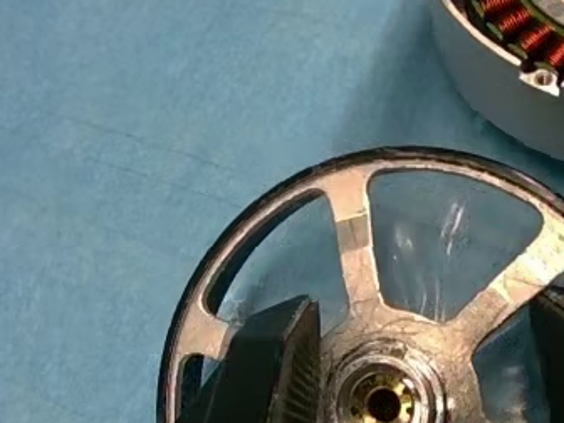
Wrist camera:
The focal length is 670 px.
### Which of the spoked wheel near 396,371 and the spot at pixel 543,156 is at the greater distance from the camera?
The spot at pixel 543,156.

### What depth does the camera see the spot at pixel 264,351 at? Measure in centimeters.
Approx. 8.4 centimeters.

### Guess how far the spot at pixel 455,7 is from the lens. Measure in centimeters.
Approx. 11.8 centimeters.

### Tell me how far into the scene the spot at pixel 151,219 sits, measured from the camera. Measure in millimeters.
Approx. 154 millimeters.

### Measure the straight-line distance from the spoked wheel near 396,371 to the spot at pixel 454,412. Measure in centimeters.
Approx. 1.0 centimeters.

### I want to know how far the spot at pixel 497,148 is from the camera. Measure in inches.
Approx. 5.4 inches.

